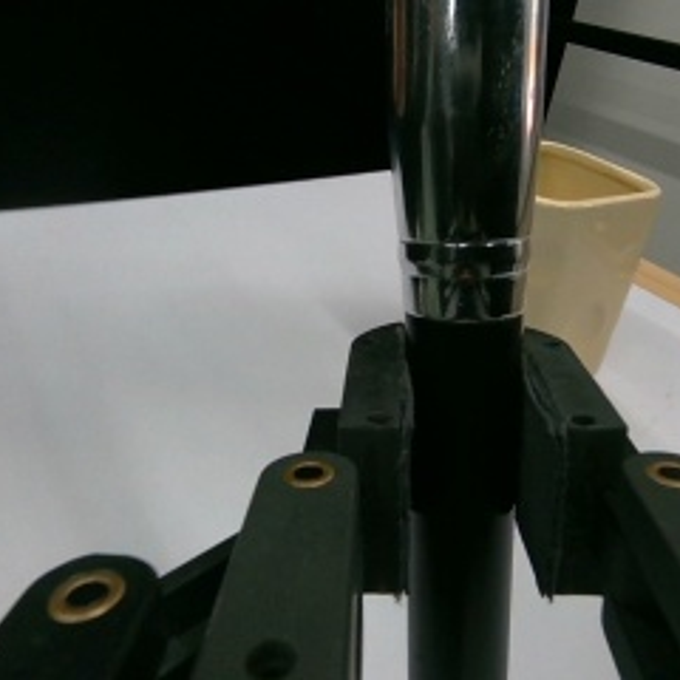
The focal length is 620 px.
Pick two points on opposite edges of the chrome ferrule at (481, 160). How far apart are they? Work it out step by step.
Real span ≈ 1.7 cm
Edge pixels: (392, 160), (534, 160)
Apparent span = 534 − 392 = 142 px
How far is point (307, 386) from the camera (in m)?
0.30
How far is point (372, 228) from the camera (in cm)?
47.3
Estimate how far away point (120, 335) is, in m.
0.32
